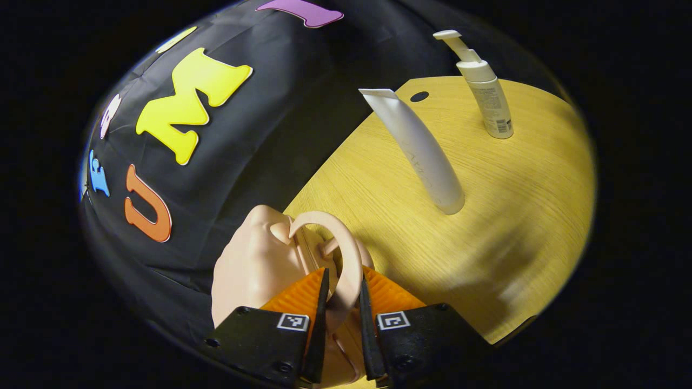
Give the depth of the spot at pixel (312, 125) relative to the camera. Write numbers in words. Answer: Forty-one centimetres.
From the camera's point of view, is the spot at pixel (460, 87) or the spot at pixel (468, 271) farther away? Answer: The spot at pixel (460, 87).
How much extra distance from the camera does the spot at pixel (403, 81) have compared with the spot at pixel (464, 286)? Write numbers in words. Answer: Thirty-one centimetres.
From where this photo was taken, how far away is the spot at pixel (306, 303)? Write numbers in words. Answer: Eight centimetres.
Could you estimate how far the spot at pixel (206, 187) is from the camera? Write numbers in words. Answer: Thirty-eight centimetres.
